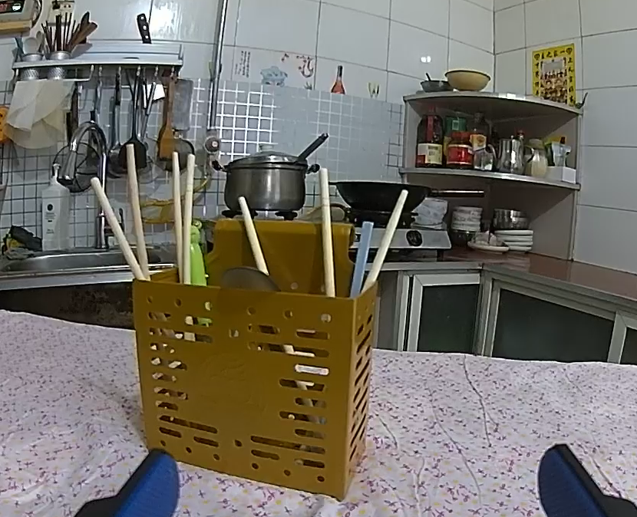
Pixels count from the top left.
Q1. Using depth, how far is point (551, 204) from point (303, 66) in centimeters? Round it.
A1. 116

Q2. Point to the green plastic utensil, then give the depth in centimeters.
A2. (197, 261), 35 cm

Q3. I need to know if point (581, 4) is closer than 300 cm to the camera.
A3. Yep

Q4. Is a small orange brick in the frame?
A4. Nope

